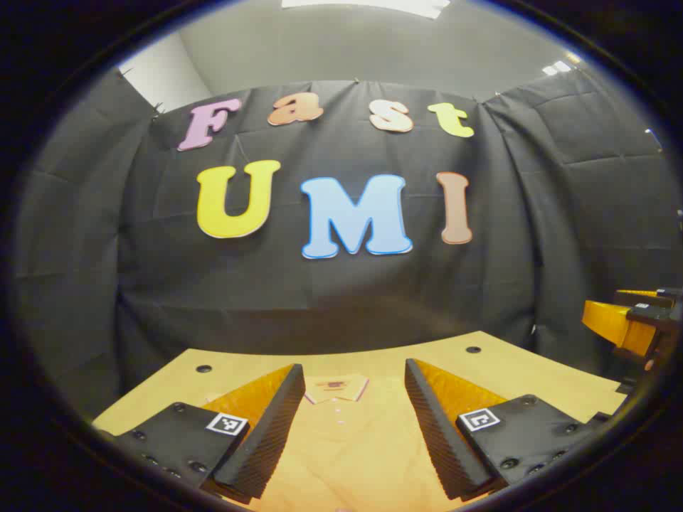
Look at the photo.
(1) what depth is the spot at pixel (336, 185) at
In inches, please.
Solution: 30.4
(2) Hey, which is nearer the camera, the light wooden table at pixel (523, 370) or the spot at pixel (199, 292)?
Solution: light wooden table at pixel (523, 370)
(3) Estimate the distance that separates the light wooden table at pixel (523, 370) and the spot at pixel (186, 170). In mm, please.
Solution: 1419
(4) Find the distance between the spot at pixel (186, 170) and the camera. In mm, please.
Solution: 757
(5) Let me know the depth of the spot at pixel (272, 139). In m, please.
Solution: 0.784
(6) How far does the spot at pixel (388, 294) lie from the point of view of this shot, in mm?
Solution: 757
